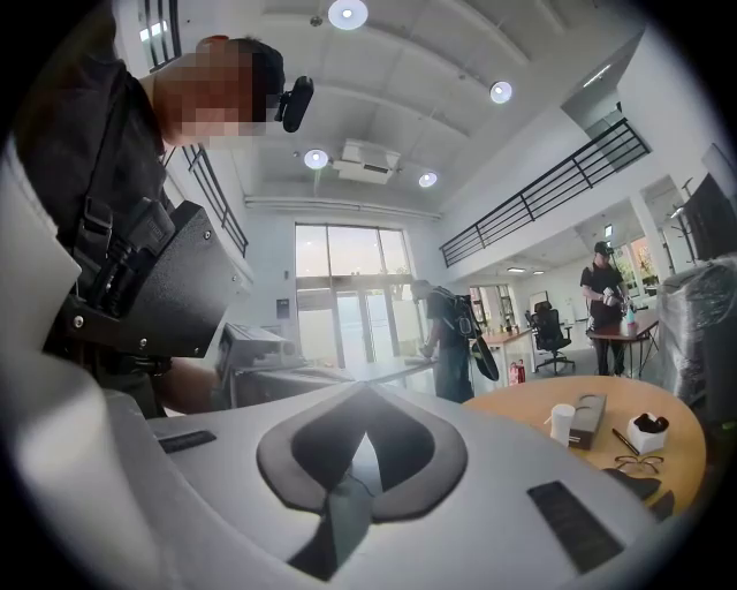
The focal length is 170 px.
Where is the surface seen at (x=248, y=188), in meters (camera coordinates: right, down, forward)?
(-3.943, -3.498, 4.561)

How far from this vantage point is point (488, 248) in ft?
17.64

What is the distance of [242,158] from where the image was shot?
3.60m

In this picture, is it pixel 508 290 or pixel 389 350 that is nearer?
pixel 389 350

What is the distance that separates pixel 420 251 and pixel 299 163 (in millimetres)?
5960

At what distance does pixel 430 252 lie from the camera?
751.8 centimetres

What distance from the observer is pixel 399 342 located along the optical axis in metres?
6.49

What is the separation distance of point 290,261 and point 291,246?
1.870ft

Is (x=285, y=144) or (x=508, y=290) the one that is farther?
(x=508, y=290)

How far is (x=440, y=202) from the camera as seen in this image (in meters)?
7.20

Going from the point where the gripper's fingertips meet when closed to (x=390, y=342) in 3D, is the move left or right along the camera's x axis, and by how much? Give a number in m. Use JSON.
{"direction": "right", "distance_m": 0.914}

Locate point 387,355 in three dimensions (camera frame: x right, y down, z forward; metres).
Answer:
(0.763, 2.310, 6.241)

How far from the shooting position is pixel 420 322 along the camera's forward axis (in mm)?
6953

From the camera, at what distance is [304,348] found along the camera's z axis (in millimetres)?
5253

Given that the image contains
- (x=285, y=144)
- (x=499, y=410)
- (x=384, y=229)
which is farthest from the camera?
(x=384, y=229)

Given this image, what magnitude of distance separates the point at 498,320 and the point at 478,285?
2.42 meters

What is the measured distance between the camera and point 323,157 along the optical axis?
165.56 inches

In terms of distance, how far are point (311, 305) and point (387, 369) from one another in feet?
13.03

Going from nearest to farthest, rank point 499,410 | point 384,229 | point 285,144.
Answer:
point 499,410, point 285,144, point 384,229

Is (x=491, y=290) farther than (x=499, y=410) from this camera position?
Yes

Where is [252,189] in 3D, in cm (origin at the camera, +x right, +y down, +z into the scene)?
(-395.0, -360.6, 482.2)

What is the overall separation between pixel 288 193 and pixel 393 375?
667.3 cm

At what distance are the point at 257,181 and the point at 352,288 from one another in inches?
209.89

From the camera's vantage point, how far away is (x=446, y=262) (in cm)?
756.0

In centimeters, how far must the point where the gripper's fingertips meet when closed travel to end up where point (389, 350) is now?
660.4

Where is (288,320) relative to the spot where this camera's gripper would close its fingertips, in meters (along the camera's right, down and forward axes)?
(-2.364, 0.768, 4.830)

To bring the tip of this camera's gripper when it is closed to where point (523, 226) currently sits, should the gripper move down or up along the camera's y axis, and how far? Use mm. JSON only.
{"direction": "up", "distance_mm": 2135}
